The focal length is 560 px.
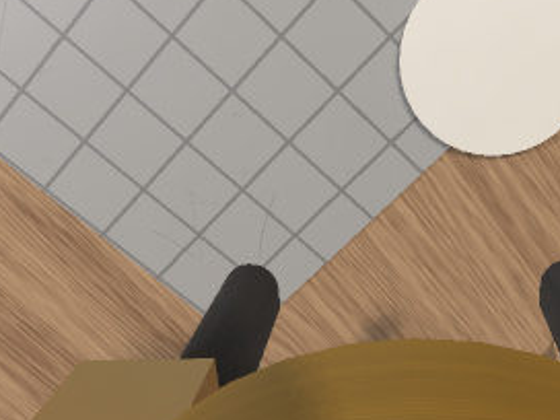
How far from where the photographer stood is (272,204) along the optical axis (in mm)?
280

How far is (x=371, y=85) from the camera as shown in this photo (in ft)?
0.813

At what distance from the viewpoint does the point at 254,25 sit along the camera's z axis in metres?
0.250

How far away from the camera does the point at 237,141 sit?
0.890 ft

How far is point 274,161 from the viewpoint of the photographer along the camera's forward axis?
271 millimetres

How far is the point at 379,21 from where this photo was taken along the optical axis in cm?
23.7

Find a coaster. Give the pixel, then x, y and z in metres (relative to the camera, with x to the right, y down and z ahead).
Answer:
[497, 54], at (0.092, -0.067, 0.227)

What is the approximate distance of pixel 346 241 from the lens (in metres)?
0.279

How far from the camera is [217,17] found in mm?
252
